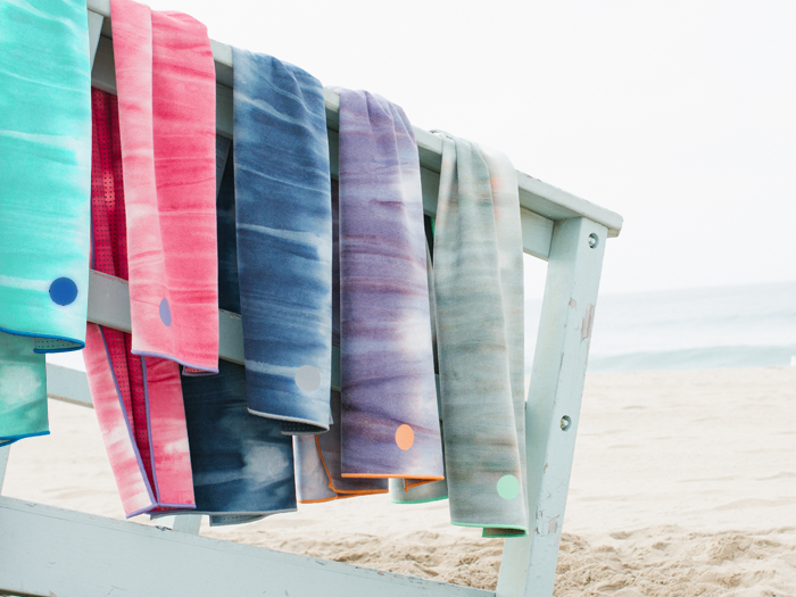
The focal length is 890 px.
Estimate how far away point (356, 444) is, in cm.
174.0
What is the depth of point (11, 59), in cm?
142.8
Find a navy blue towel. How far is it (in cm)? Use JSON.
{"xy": [284, 239], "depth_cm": 170.1}
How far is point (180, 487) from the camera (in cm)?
165.9
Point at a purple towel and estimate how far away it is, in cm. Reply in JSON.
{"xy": [384, 298], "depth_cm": 181.3}
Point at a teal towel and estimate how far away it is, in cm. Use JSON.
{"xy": [481, 337], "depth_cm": 193.3}
